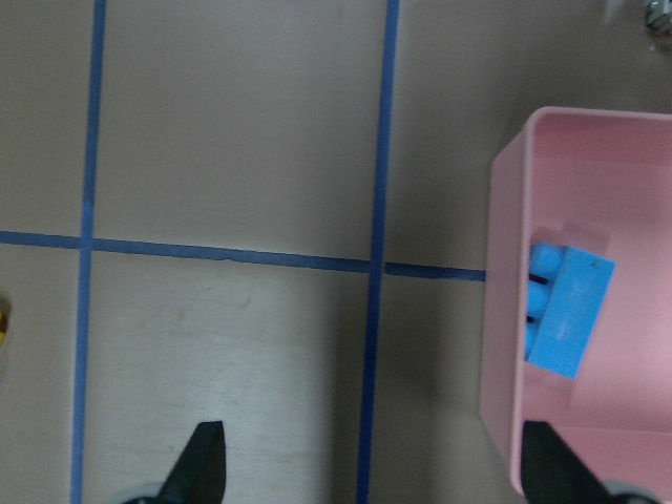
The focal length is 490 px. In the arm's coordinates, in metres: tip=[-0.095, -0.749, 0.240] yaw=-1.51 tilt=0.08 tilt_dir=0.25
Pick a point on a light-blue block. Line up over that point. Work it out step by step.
Light-blue block: pixel (563, 305)
Where the gripper would land: (358, 316)
Error right in the image ≈ 0.154 m
Error up in the image ≈ 0.013 m
Image right, in the arm's axes = (cos(yaw), sin(yaw)) = (cos(-1.51), sin(-1.51)) = (0.061, -0.998)
Image up, in the arm's axes = (-sin(yaw), cos(yaw)) = (0.998, 0.061)
Move = error right × image right + error up × image up = 0.154 × (0.061, -0.998) + 0.013 × (0.998, 0.061) = (0.022, -0.153) m
Goal = tip + move = (-0.095, -0.749) + (0.022, -0.153) = (-0.073, -0.902) m
Distance to move = √(0.022² + (-0.153)²) = 0.155 m
Lined up before the move (within 0.02 m)? 0.155 ≥ 0.02, so no
